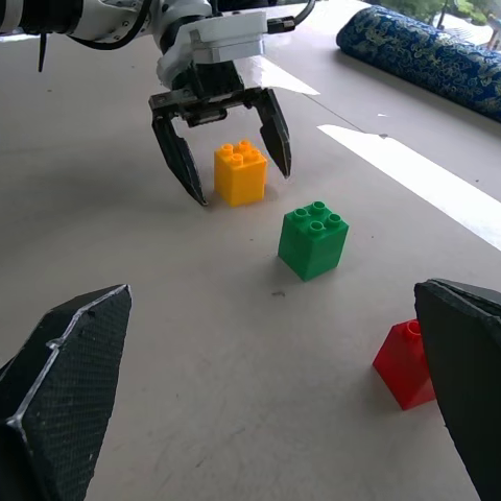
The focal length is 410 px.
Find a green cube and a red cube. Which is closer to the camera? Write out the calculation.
Green cube: pixel (313, 234), depth: about 25.8 cm
Red cube: pixel (402, 365), depth: about 21.0 cm
Depths: 21.0 < 25.8
Answer: red cube
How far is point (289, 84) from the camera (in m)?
0.519
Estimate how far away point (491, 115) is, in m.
0.490
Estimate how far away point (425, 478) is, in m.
0.188
